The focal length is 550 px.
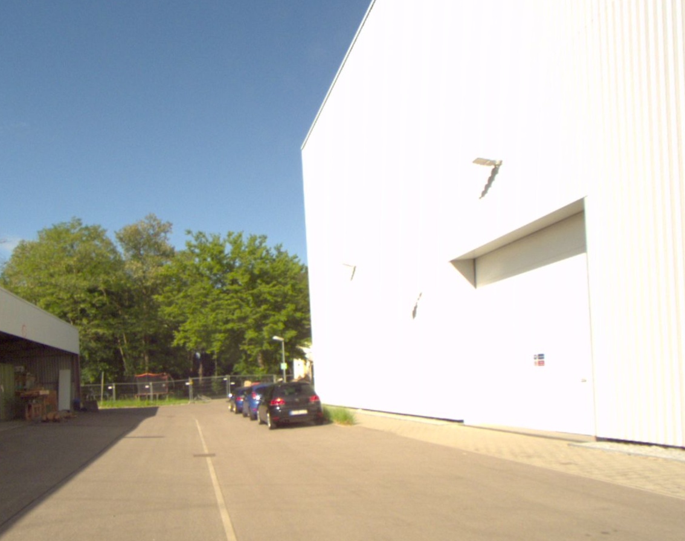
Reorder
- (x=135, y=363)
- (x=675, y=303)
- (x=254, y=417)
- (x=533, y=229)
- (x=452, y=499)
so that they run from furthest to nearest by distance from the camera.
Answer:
(x=135, y=363)
(x=254, y=417)
(x=533, y=229)
(x=675, y=303)
(x=452, y=499)

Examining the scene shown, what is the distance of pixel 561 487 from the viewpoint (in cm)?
774

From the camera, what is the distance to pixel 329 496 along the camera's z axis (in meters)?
7.60

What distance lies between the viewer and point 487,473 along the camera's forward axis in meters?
8.95

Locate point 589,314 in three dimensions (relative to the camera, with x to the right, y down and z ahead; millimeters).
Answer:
(4445, 1000, 12343)

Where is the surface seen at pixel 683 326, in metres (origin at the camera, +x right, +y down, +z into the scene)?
(4.61, 0.94, 9.52)

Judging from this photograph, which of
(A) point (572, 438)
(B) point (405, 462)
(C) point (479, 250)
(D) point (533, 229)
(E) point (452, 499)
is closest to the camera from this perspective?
(E) point (452, 499)

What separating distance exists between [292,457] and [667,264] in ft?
22.8

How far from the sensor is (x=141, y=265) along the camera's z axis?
52.1 m

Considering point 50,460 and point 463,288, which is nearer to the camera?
point 50,460

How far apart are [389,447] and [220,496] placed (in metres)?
5.32

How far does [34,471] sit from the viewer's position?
30.4 feet

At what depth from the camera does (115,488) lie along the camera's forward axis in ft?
25.9

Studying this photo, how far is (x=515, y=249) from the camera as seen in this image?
14791mm

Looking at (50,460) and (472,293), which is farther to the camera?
(472,293)

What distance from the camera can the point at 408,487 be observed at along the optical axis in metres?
8.02

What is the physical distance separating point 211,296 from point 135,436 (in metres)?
30.4

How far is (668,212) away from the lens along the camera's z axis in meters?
9.97

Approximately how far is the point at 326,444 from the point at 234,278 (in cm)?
3572

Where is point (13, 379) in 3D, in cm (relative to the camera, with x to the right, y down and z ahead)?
(-1658, 510, 2441)

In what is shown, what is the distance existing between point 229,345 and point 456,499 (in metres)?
43.4

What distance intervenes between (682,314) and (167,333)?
53343 mm

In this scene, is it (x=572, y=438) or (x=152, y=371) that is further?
(x=152, y=371)
